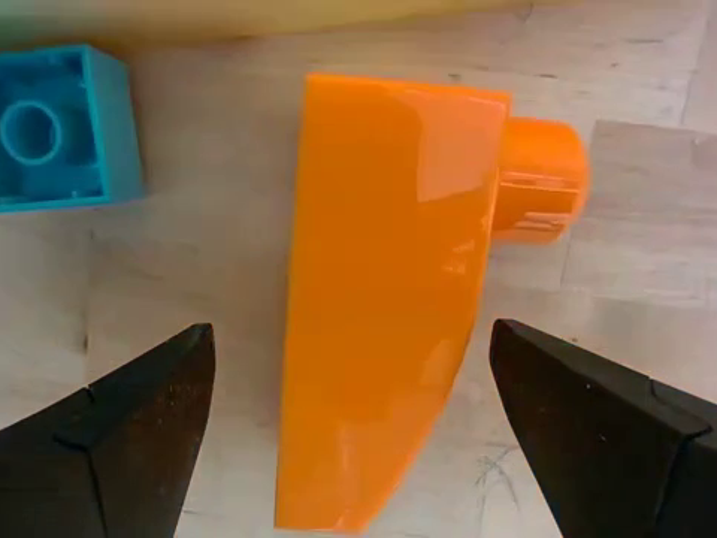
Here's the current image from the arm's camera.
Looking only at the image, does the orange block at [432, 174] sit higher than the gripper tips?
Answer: yes
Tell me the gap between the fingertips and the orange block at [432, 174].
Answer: 0.042 metres
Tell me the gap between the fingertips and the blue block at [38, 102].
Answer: 0.089 metres
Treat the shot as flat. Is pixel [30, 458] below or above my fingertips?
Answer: below
